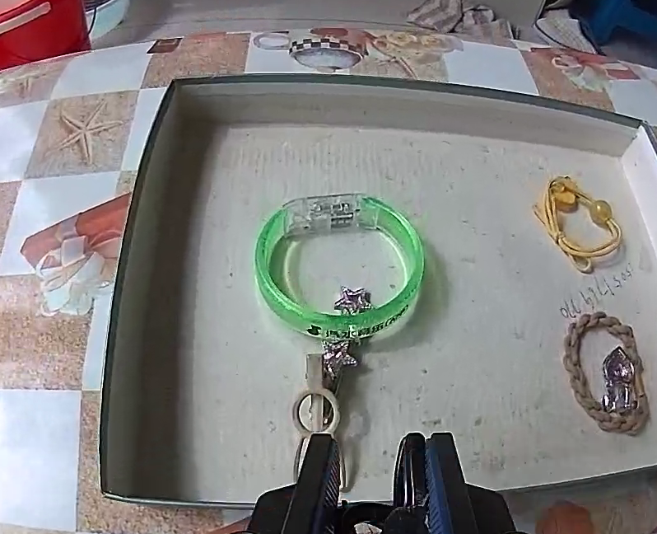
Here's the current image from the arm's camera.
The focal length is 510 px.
Quick one: depth of point <81, 332>? (Unit: m) Just the number. 0.223
For this image, is point <564, 168> less than 0.6 m away from the camera? yes
Camera-to-point <100, 242> range? (Unit: m) Just the number. 0.248
Camera-to-point <72, 191> range? (Unit: m) Just the number. 0.263
What's the depth to point <237, 254>? (Unit: m) Just the number. 0.242
Work out how far point <370, 185> is from the camera's viewpoint. (Unit: m) Just the number. 0.267
distance from point <564, 168> to point <370, 185>? (Unit: m) Just the number. 0.127
